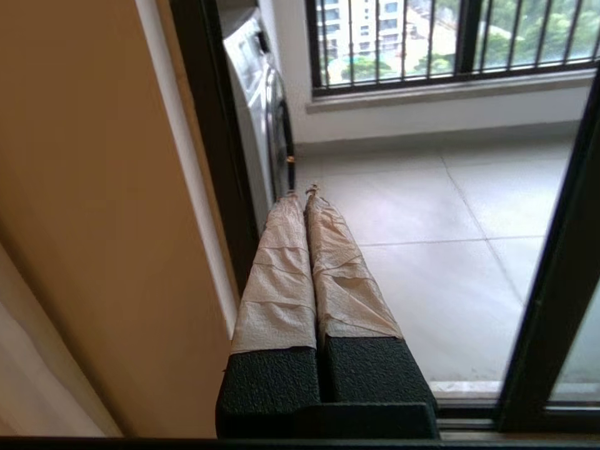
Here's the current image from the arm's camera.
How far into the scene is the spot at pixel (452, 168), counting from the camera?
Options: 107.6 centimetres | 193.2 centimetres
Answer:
193.2 centimetres
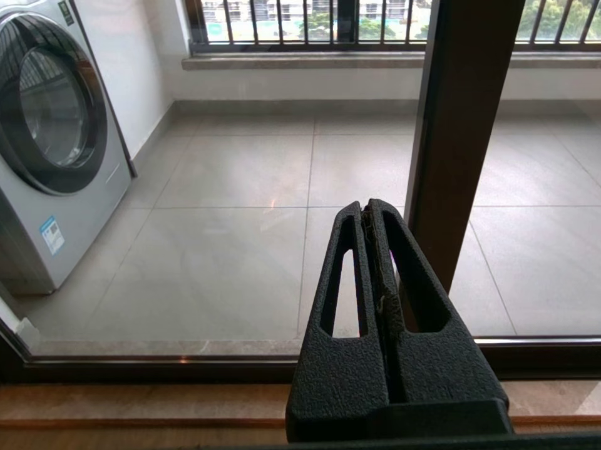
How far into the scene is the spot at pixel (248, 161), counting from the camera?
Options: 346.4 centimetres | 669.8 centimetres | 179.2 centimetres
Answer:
179.2 centimetres
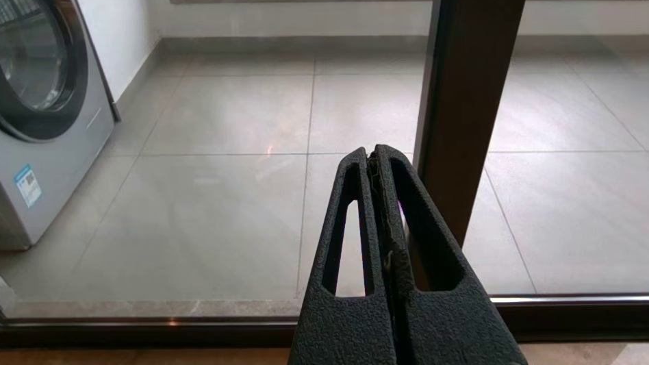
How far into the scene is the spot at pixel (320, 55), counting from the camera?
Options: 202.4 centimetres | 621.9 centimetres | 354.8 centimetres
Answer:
202.4 centimetres
